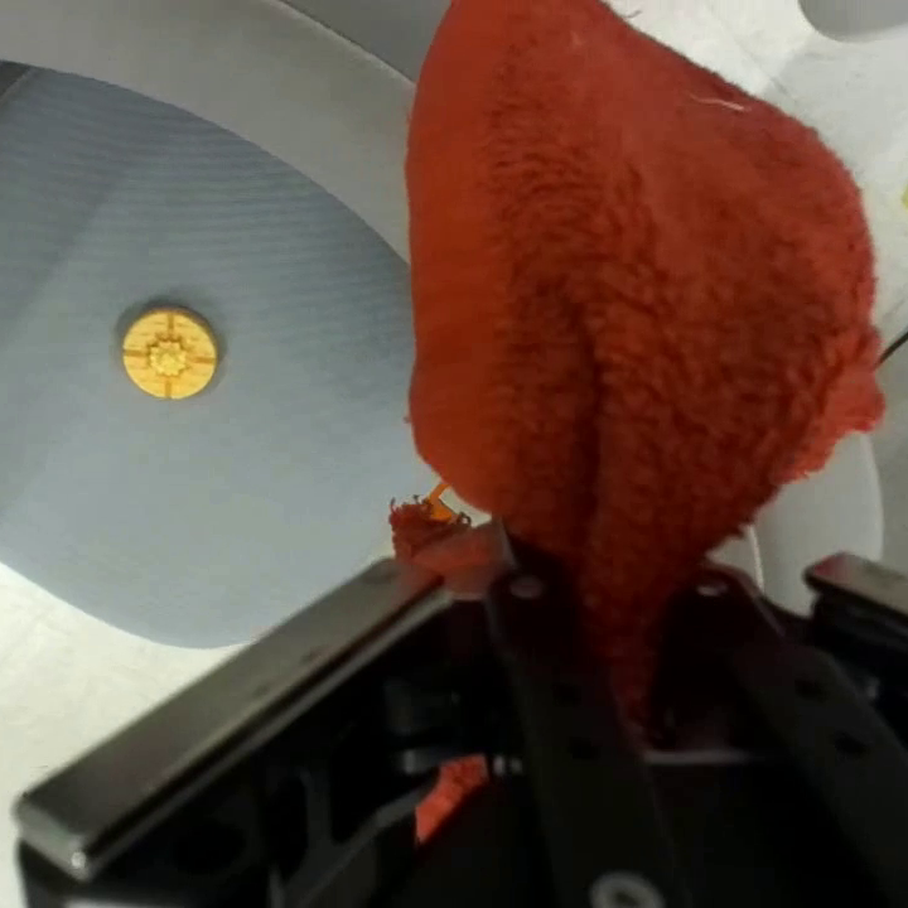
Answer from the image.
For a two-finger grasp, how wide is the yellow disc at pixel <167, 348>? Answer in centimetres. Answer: 7.2cm
